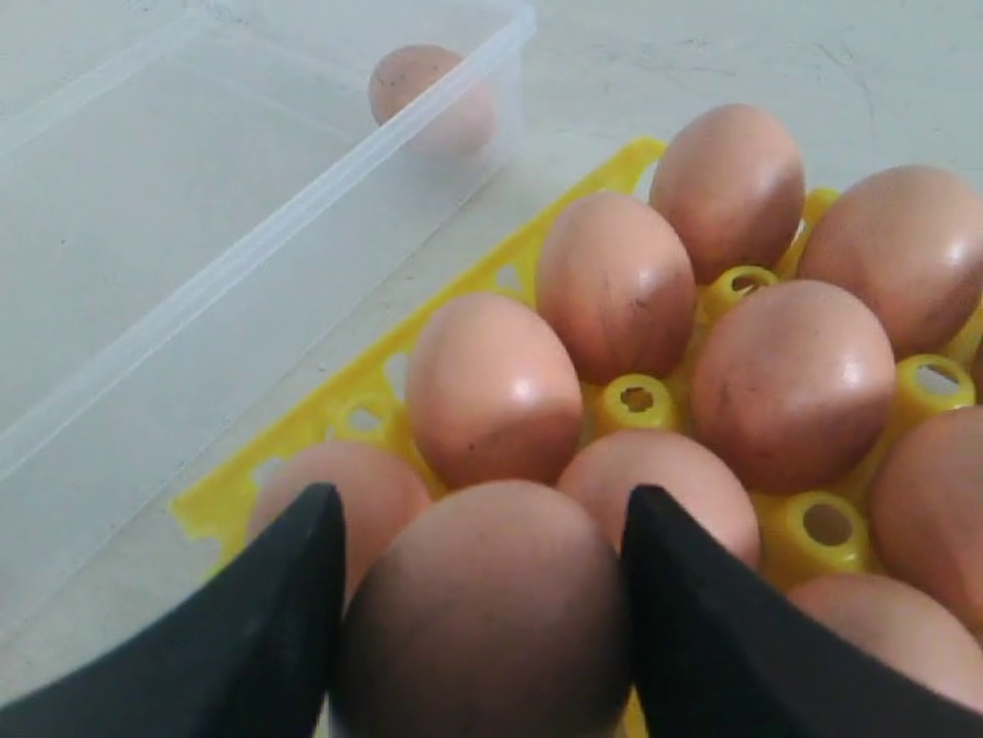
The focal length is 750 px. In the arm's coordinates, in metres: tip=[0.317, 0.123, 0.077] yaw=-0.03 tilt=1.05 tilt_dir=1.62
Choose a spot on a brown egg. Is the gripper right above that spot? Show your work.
Brown egg: pixel (483, 614)
Going straight down, the gripper lands at: (485, 540)
Offset right in the picture ≈ 0.003 m
Offset up in the picture ≈ -0.019 m
Picture right, in the arm's axes = (cos(yaw), sin(yaw)) = (cos(-0.03), sin(-0.03)) = (1.000, -0.030)
Picture up, in the arm's axes = (-sin(yaw), cos(yaw)) = (0.030, 1.000)
Move = offset right · picture right + offset up · picture up = 0.003 · (1.000, -0.030) + (-0.019) · (0.030, 1.000) = (0.002, -0.019) m
New position = tip + move = (0.317, 0.123) + (0.002, -0.019) = (0.319, 0.104) m
Distance to move = √(0.002² + (-0.019)²) = 0.019 m
Lined up (within 0.02 m)? 0.019 < 0.02, so yes
